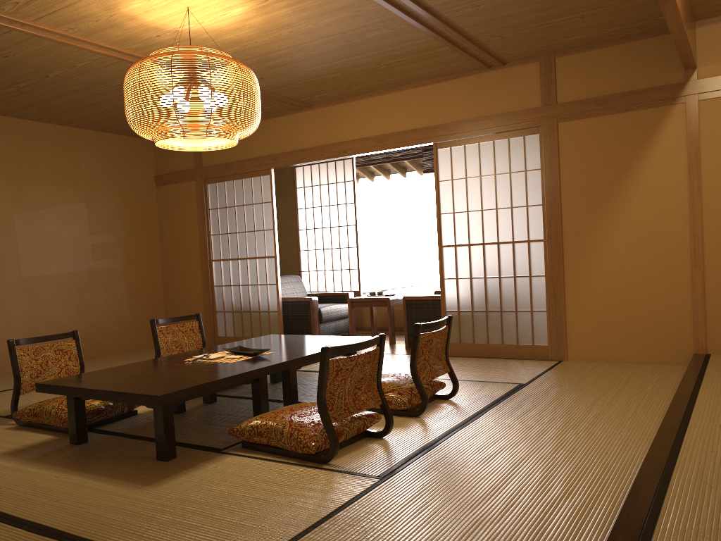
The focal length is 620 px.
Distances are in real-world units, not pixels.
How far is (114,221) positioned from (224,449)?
468 cm

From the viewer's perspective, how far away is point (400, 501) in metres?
2.39

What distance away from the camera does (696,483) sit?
2173mm

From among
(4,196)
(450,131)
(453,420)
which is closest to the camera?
(453,420)

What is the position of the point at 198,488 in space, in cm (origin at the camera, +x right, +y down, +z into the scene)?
(-69, 87, 266)

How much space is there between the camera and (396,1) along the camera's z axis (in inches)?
151

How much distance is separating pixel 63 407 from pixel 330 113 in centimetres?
377

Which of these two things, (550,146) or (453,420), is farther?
(550,146)

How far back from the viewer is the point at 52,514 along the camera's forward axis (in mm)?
2455

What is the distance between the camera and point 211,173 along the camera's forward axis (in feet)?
23.3

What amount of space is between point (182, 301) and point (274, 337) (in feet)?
9.91

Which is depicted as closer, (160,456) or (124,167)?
(160,456)

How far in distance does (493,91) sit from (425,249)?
907 centimetres

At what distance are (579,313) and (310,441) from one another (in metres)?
2.98

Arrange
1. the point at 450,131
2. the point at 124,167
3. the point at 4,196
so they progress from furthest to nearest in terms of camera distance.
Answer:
the point at 124,167 → the point at 4,196 → the point at 450,131

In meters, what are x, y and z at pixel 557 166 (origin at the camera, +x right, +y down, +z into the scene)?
(1.60, -0.94, 5.06)

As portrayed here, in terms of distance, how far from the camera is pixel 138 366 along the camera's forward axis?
3.78m

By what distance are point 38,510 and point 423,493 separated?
1544 millimetres

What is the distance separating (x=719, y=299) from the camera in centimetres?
453

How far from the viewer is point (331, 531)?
85.2 inches

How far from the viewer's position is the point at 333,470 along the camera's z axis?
2.79m

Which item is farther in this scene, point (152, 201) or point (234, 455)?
point (152, 201)

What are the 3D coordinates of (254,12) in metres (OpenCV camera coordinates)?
(-0.66, -1.69, 3.89)
